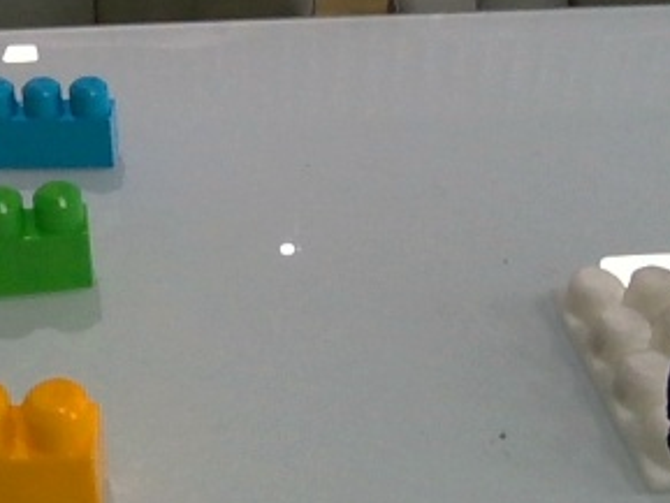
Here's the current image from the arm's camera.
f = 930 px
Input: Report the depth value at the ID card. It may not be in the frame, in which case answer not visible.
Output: not visible
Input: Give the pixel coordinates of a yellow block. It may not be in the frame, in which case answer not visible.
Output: 24,453
